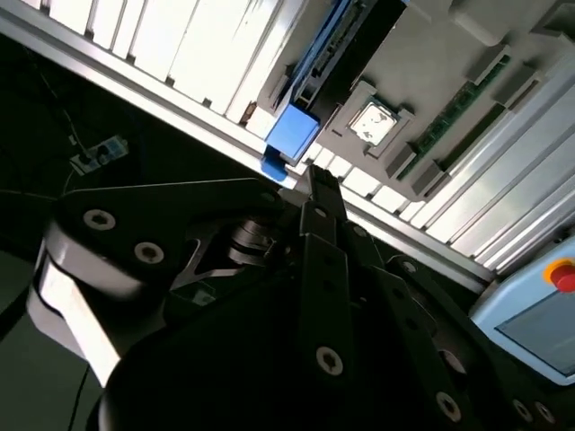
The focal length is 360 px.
Give me the depth of point (57, 99). [metres] Tell me briefly. Answer: It's about 1.189 m away.
From this vantage point, how far off is point (64, 71)? [metres] Tell me briefly. Answer: I'd estimate 1.142 m.
does point (28, 363) sit further than 2 m away from the lens Answer: no
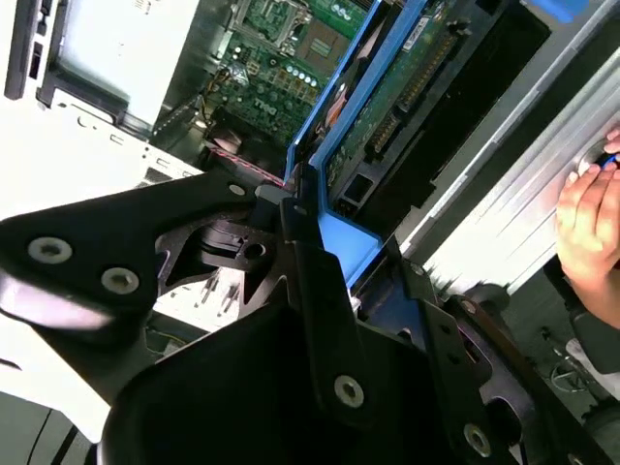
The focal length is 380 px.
Give me the depth of point (550, 80). [metres] Tell me briefly. Answer: It's about 0.269 m away.
From this vantage point, how far off is point (215, 52)? [metres] Tell me briefly. Answer: I'd estimate 0.405 m.
does point (247, 31) sit further than 0.55 m away from the lens Answer: no
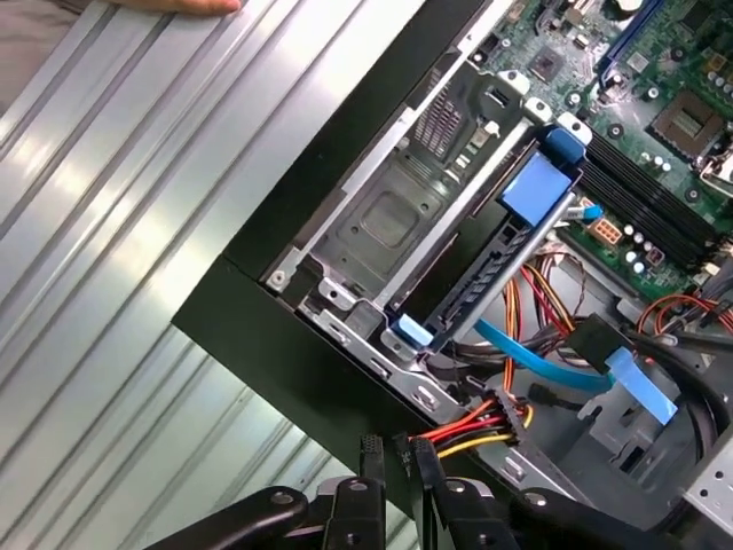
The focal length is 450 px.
Give me the depth of point (647, 165). [metres] Tell me briefly. Answer: It's about 0.339 m away.
From this vantage point, how far off is point (338, 346)? [metres] Tell me briefly. Answer: I'd estimate 0.190 m.
does point (83, 115) sit further than 0.61 m away from the lens Answer: no
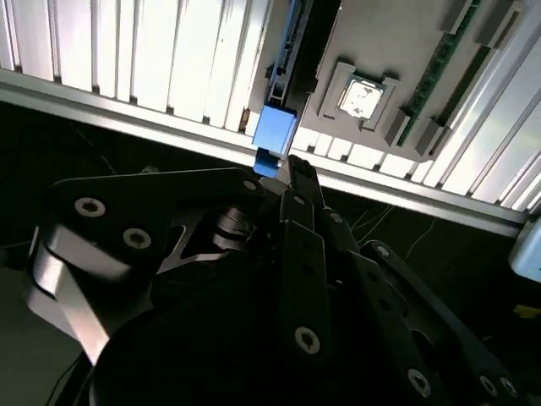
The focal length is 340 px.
Give me the depth of point (58, 13). [metres] Tell me briefly. Answer: It's about 0.314 m away.
From this vantage point, how far off is point (272, 136)? [metres] Tell me briefly. Answer: I'd estimate 0.202 m.
does point (244, 199) sit further than 0.2 m away from the lens Answer: no
